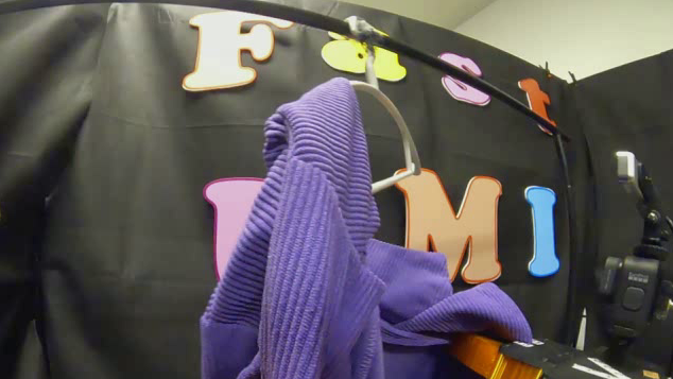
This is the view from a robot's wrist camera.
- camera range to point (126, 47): 26 in
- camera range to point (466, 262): 28 in
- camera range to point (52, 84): 18 in
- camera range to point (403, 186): 27 in
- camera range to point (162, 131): 24 in
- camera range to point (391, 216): 27 in
